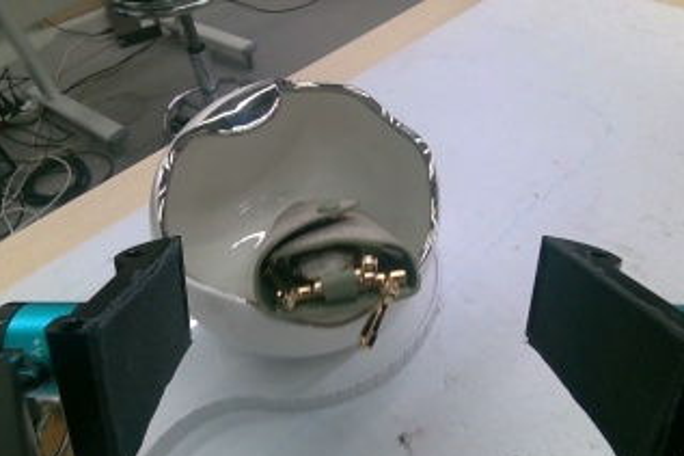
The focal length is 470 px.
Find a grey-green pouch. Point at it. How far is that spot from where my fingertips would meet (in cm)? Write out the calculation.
Where the fingertips would meet: pixel (360, 285), depth ≈ 11.2 cm
Grey-green pouch: pixel (322, 238), depth ≈ 16.7 cm
Ahead = object depth - fingertip depth = 16.7 - 11.2 = 5.5 cm
Right of the fingertips ≈ -0.8 cm
Down from the fingertips ≈ -1.4 cm
Distance = sqrt(ahead^2 + right^2 + down^2) = sqrt(5.5^2 + (-0.8)^2 + (-1.4)^2) = 5.7 cm
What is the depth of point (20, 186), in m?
1.364
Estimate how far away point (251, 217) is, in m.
0.256
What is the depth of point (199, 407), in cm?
22.9
